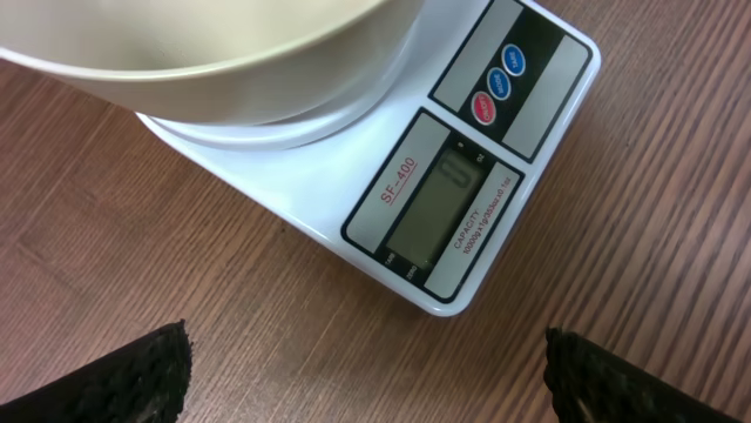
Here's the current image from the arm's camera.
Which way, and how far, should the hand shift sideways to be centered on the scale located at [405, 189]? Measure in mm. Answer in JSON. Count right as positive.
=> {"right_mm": 13}
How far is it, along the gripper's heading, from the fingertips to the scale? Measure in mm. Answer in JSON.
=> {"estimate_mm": 80}
